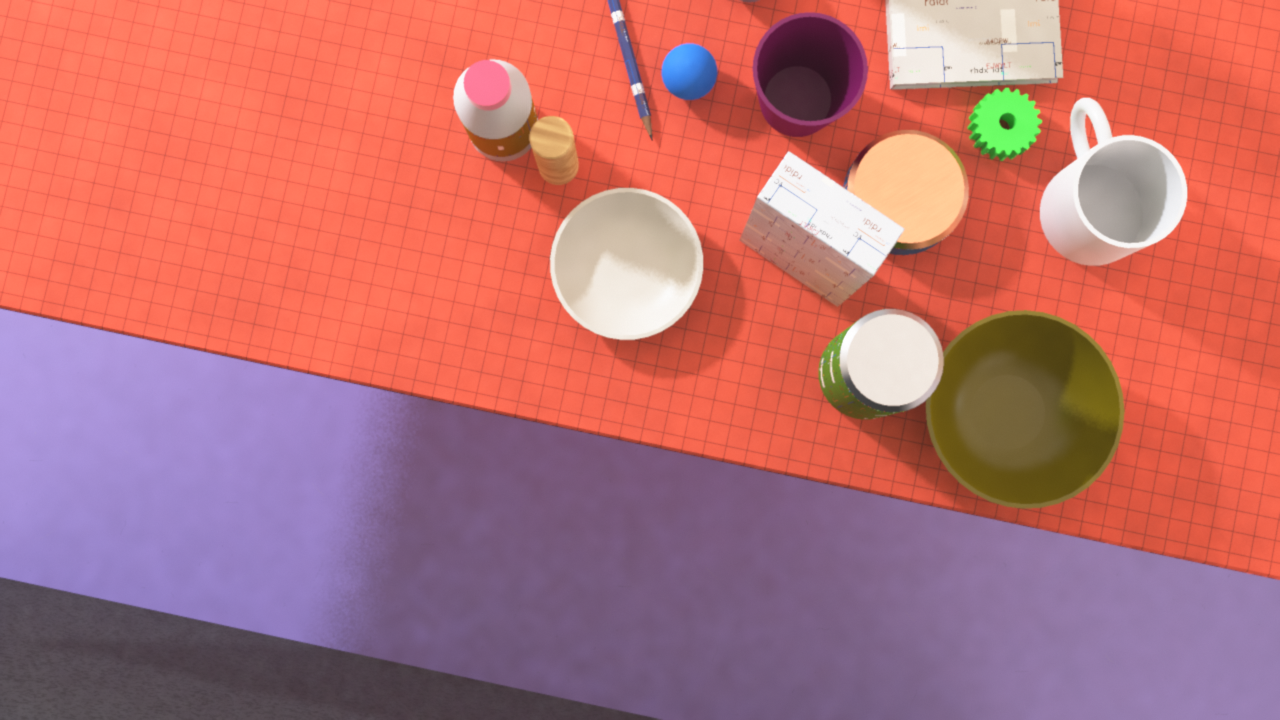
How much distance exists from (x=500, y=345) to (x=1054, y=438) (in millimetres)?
399

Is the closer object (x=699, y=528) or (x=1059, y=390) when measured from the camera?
(x=1059, y=390)

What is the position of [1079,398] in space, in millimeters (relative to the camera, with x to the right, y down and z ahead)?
(309, 27, 1045)

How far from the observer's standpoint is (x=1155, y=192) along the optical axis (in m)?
1.039

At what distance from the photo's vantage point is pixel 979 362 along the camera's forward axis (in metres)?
1.055

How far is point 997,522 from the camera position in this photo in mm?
1766

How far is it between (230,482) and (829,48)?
3.367 ft

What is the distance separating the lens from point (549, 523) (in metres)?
1.766

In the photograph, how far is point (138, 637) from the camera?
1.554 meters

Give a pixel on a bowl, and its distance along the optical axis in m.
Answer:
[626,263], 1.066 m

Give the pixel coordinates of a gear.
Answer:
(1013, 115)

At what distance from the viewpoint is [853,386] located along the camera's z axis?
94.2 cm

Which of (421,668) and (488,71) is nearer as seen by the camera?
(488,71)

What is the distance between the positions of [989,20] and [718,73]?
19.7cm

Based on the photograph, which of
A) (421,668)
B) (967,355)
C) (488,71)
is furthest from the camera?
(421,668)

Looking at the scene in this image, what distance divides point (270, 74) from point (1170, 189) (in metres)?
0.639

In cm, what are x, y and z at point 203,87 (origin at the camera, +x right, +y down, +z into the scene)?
(-31.7, -19.8, 108.0)

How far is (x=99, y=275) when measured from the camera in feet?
3.507

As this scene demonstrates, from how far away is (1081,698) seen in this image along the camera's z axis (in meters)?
1.750
